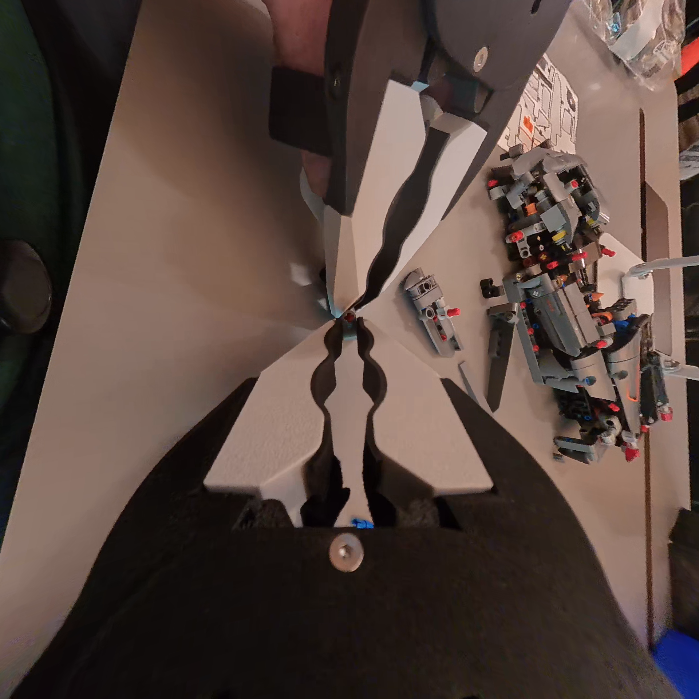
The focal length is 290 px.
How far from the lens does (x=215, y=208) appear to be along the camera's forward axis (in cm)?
14.6

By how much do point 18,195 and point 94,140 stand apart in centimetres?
4.6

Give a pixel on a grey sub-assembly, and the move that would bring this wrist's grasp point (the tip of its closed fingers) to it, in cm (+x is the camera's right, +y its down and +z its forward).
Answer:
(435, 314), offset (6.0, -1.0, 5.4)

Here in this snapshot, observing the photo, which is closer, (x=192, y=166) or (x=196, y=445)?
(x=196, y=445)

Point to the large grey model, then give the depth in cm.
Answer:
[567, 302], 22.8 cm

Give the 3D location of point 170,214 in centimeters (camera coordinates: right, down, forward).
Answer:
(-8.3, -6.2, 13.6)

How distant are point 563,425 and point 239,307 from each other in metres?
0.317

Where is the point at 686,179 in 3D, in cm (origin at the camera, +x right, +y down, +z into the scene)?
(225.2, -113.9, 196.3)

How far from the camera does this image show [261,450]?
71 millimetres

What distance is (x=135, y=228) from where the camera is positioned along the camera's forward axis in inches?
5.07

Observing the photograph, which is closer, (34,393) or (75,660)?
(75,660)

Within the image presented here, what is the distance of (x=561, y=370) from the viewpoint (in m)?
0.247

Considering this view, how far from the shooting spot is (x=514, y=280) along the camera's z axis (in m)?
0.248

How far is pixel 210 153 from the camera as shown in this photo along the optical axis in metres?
0.146

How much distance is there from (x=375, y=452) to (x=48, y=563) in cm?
13.5

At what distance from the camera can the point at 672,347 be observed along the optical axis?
1.500 ft

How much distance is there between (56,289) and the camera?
0.118 metres

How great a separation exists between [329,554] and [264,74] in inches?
8.72

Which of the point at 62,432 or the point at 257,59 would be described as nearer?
the point at 62,432
